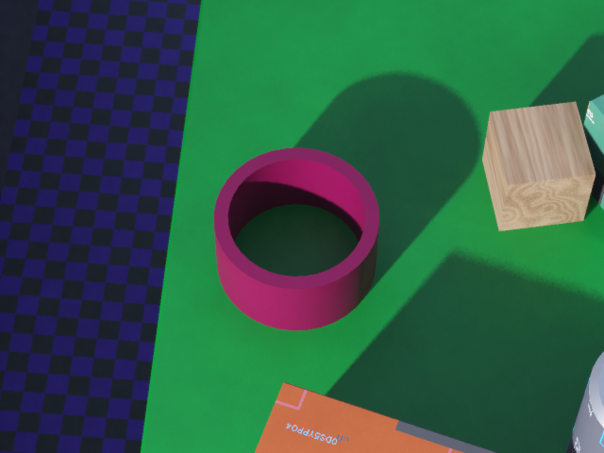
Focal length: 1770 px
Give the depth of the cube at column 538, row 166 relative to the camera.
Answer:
0.996 m.
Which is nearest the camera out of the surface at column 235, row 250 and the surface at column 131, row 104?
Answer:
The surface at column 235, row 250.
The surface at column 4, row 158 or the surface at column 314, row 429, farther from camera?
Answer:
The surface at column 4, row 158.
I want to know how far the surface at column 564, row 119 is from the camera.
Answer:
1.013 m.
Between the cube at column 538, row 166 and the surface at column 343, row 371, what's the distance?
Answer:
0.159 m.
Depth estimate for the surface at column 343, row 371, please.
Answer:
0.985 m.
